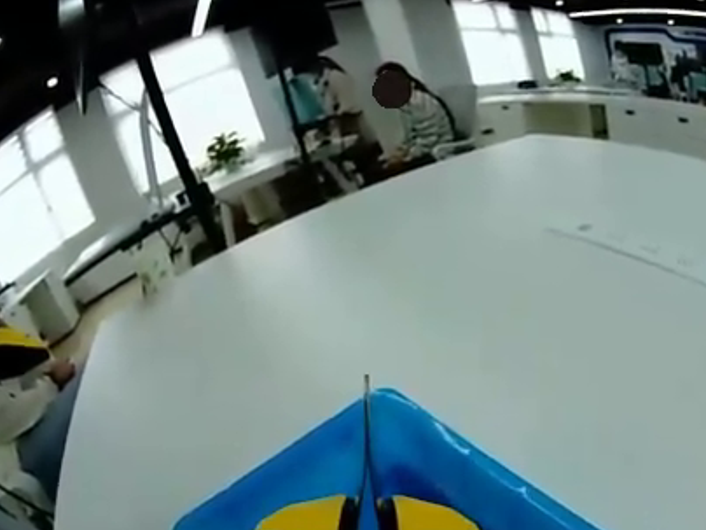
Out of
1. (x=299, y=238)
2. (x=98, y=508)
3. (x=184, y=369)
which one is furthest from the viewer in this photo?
(x=299, y=238)

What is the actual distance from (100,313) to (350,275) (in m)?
3.700

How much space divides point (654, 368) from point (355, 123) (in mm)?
2241

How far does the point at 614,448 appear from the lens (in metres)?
0.138

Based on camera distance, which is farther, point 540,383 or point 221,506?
point 540,383

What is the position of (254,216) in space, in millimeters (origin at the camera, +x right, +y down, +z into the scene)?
(-777, -399, 2837)

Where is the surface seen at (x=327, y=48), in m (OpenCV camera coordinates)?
(-0.120, -0.997, 1.474)

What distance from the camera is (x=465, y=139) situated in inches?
78.96

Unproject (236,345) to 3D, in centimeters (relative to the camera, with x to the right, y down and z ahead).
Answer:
(-11.4, 7.6, 34.1)

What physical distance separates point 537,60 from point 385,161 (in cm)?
483.2

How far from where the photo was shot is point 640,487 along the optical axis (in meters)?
0.112

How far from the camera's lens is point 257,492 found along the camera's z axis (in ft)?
0.431

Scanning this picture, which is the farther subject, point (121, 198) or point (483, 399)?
point (121, 198)

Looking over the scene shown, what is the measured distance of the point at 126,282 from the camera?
368.3cm

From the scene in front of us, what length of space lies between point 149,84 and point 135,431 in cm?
72.8

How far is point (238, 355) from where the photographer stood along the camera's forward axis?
0.323m

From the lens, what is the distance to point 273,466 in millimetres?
137

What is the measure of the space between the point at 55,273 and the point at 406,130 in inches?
150.25

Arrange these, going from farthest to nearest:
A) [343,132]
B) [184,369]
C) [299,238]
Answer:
[343,132]
[299,238]
[184,369]

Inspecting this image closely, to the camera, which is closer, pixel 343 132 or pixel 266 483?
pixel 266 483

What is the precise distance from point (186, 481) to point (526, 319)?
0.273 m

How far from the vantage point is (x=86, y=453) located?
0.798 ft

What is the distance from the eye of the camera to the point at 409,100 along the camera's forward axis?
73.75 inches
